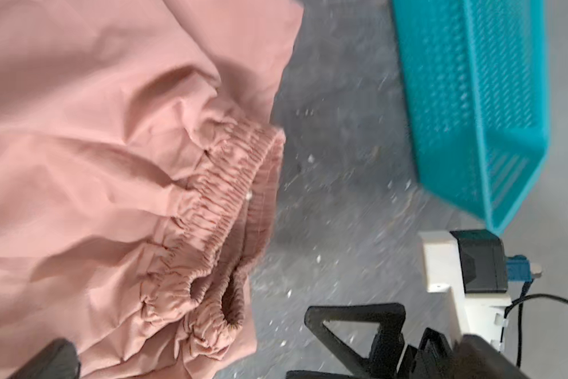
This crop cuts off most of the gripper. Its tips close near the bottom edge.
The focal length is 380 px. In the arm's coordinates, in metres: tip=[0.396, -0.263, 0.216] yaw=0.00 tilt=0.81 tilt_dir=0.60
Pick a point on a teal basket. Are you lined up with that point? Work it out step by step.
Teal basket: at (466, 0)
Spot straight below the gripper: (62, 229)
Gap right in the image ≈ 0.348 m
Gap up in the image ≈ 0.172 m
Image right, in the arm's axes = (cos(yaw), sin(yaw)) = (cos(0.00), sin(0.00)) = (1.000, 0.000)
Image up, in the arm's axes = (-sin(yaw), cos(yaw)) = (0.000, 1.000)
Move = gap right · image right + gap up · image up = 0.348 · (1.000, 0.000) + 0.172 · (0.000, 1.000) = (0.348, 0.172) m
Target = tip + move = (0.396, -0.263) + (0.348, 0.172) = (0.744, -0.091) m
Length of the move = √(0.348² + 0.172²) = 0.388 m
Lined up (within 0.02 m)? 0.388 ≥ 0.02, so no
